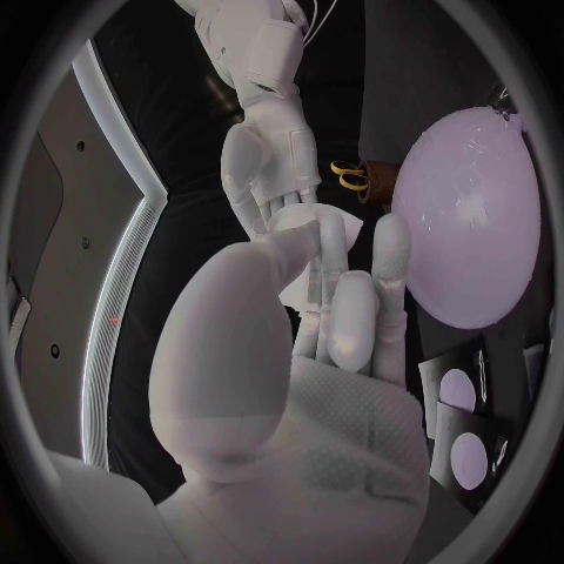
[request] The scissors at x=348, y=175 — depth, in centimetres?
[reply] 28.3cm from the camera.
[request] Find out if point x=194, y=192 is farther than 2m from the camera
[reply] no
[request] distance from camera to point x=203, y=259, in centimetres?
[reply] I'd say 81.0cm.
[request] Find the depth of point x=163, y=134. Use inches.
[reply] Around 30.4in.
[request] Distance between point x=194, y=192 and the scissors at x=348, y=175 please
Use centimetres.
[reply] Roughly 120.5cm in a straight line.
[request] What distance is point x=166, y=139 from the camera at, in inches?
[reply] I'd say 31.6in.
